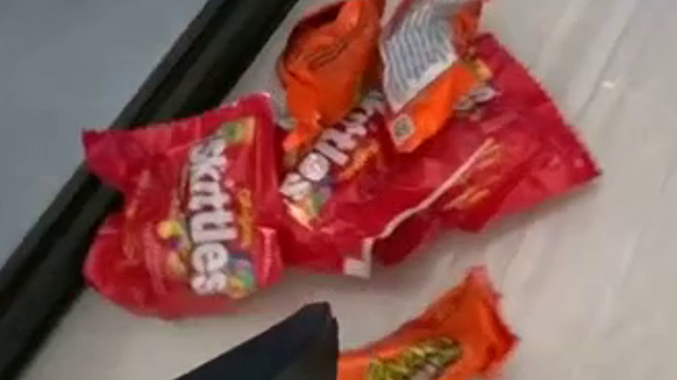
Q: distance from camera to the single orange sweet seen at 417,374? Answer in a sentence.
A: The camera is separated from the single orange sweet seen at 417,374 by 19 cm.
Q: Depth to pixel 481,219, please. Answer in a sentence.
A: Measured from the camera, pixel 481,219 is 22 cm away.
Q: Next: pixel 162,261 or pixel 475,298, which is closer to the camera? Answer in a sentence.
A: In this photo, of pixel 162,261 and pixel 475,298, the one closer to the camera is pixel 475,298.
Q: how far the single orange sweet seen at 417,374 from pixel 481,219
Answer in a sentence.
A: The actual distance between the single orange sweet seen at 417,374 and pixel 481,219 is close to 6 cm.
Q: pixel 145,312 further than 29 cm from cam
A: No.
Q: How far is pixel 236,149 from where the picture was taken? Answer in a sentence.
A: The range from the camera to pixel 236,149 is 23 cm.
